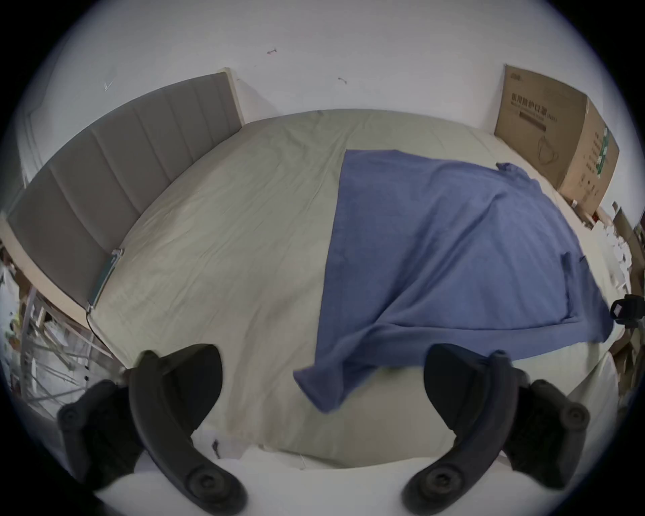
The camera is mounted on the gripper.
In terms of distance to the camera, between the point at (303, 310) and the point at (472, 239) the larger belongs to the point at (472, 239).
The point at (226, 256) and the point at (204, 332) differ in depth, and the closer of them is the point at (204, 332).
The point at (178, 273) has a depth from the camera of 23.4 centimetres.
